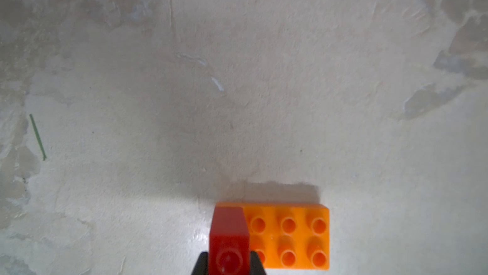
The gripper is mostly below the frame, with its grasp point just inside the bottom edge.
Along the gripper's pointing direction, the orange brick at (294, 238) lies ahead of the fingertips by 22 millimeters.
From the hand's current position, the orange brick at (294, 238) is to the right.
